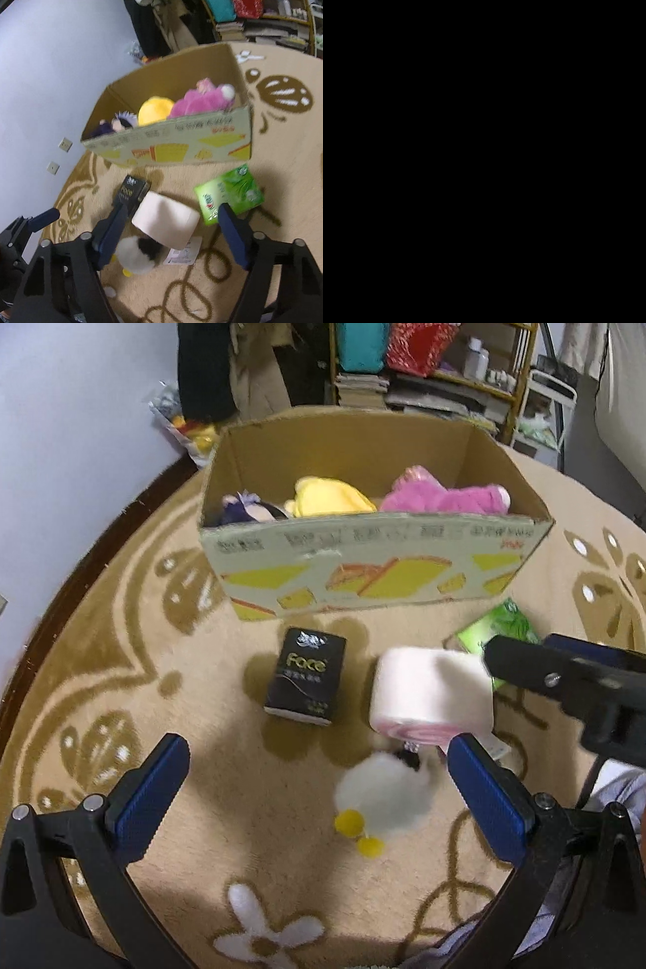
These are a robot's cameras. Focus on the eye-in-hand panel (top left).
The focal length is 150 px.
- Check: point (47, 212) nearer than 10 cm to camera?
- no
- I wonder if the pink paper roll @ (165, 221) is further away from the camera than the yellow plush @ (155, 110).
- no
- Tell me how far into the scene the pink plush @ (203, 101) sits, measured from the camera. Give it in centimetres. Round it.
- It's about 17 cm away.
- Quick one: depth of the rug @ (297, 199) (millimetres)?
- It's roughly 133 mm from the lens.
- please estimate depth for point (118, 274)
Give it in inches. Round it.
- It's 8 in away.
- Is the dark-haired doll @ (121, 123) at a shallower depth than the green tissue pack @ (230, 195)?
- no
